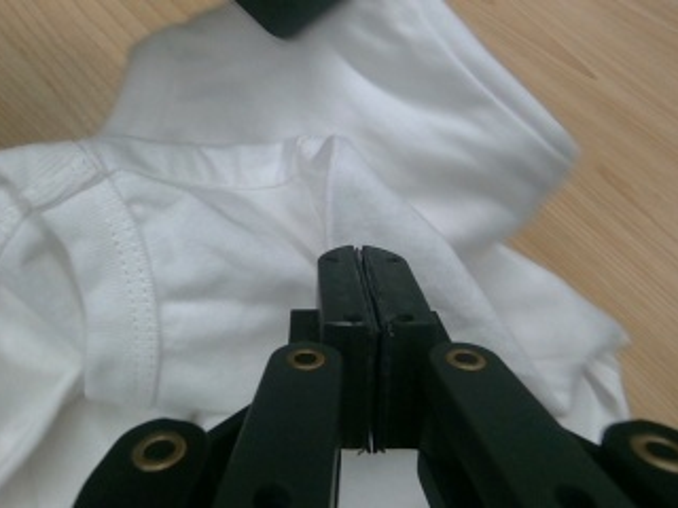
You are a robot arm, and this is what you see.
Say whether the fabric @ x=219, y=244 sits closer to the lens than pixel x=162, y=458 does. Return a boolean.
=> false
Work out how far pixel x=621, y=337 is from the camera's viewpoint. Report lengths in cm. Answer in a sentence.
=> The range from the camera to pixel x=621, y=337 is 18.7cm.
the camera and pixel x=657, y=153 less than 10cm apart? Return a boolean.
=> false
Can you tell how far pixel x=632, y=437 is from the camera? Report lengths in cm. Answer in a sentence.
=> Seen from the camera, pixel x=632, y=437 lies at a depth of 5.7cm.
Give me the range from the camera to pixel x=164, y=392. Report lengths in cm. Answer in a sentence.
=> In camera coordinates, pixel x=164, y=392 has a depth of 12.5cm.
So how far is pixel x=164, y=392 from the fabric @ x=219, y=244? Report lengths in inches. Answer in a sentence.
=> The estimated distance from the fabric @ x=219, y=244 to pixel x=164, y=392 is 1.7in.
